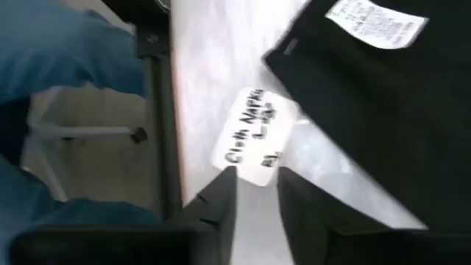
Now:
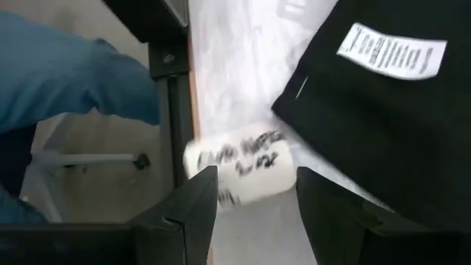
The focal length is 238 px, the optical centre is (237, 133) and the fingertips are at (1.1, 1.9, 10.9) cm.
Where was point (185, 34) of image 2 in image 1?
[167, 15]
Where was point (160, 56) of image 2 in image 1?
[144, 36]
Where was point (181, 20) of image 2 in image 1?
[161, 5]
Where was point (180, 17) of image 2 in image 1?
[160, 0]
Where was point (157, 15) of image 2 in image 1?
[139, 0]
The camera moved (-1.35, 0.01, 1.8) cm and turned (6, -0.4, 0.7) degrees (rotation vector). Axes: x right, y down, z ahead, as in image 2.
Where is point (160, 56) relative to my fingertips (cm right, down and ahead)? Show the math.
Match in image 1: (144, 36)
Lens distortion: small, but the parallax is too slight for a reliable depth
Depth by eye ≈ 13.6 cm
Right of the camera = (x - centre x) * depth / focal length = (160 - 237) * 13.6 / 238 = -4.4 cm
Down from the camera = (y - centre y) * depth / focal length = (56 - 133) * 13.6 / 238 = -4.4 cm
Offset = (right, down, depth) - fingertips = (-4.4, -4.4, 13.6) - (1.1, 1.9, 10.9) = (-5.5, -6.3, 2.7) cm
Would closing now pinch that exact spot? no
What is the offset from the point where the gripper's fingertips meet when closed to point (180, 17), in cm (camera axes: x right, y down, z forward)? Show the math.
Match in image 1: (160, 0)
Lens distortion: small
Without the rotation = (160, 0) rotated by (-6, 0.4, -0.7) degrees = (164, 32)
Disparity in x = 164 - 180 = -16 px
Pixels from centre = 164 - 237 = -73 px
Depth = (focal length * move right - pixels from centre * move ahead) / disparity = (238 * (-1.35) - (-73) * 1.8) / (-16) = (-321.3 - (-131.4)) / (-16) = -189.9 / (-16) = 11.9 cm
Right of the camera = (x - centre x) * depth / focal length = (180 - 237) * 11.9 / 238 = -2.9 cm
Down from the camera = (y - centre y) * depth / focal length = (17 - 133) * 11.9 / 238 = -5.8 cm
Offset = (right, down, depth) - fingertips = (-2.9, -5.8, 11.9) - (1.1, 1.9, 10.9) = (-4.0, -7.7, 1.0) cm
Would closing now pinch that exact spot? no
